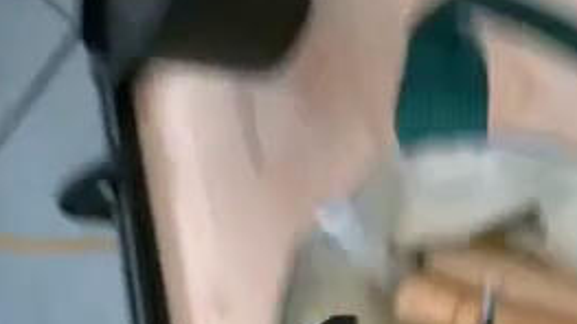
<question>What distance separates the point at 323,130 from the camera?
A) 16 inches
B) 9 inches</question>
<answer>A</answer>
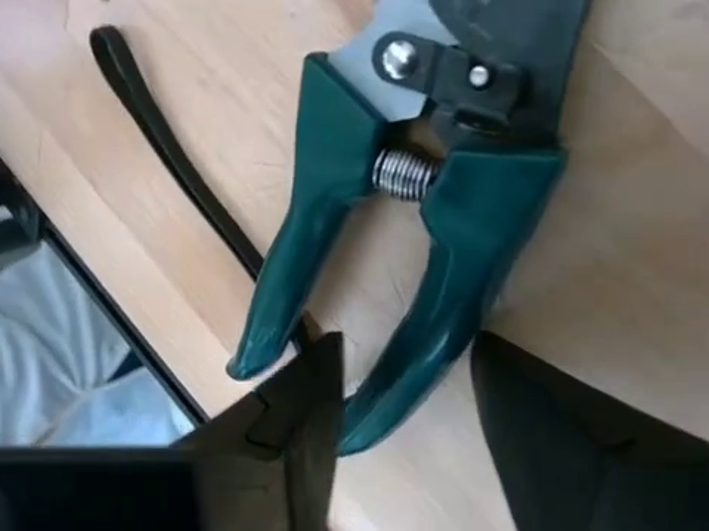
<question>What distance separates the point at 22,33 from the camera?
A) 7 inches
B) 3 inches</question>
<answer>A</answer>
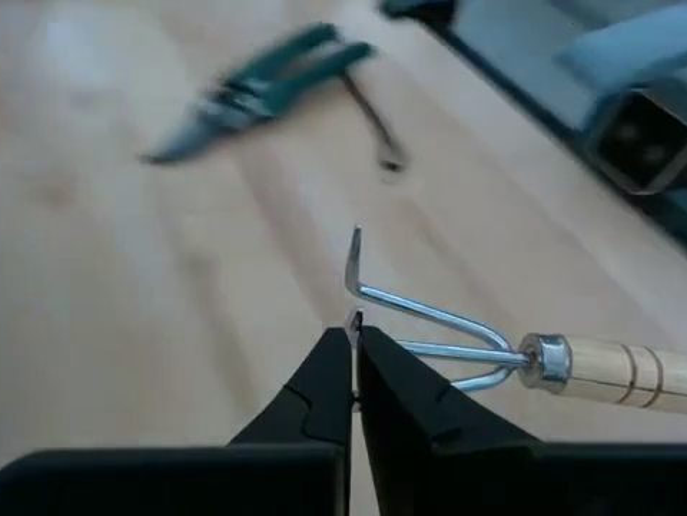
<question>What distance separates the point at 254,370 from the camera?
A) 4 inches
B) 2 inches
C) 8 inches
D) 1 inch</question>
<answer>C</answer>
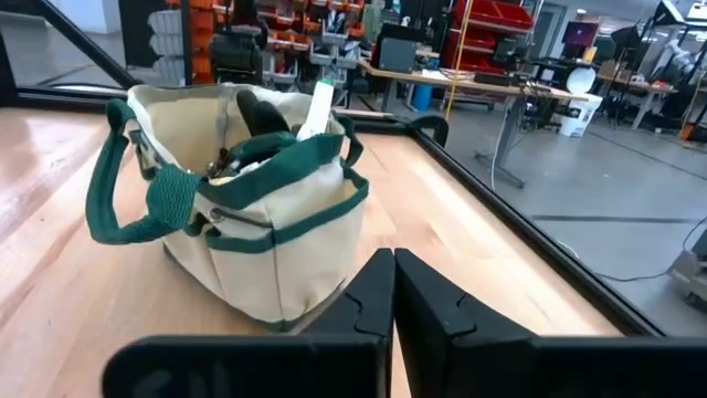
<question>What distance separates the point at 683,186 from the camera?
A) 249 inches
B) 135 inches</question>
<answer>B</answer>
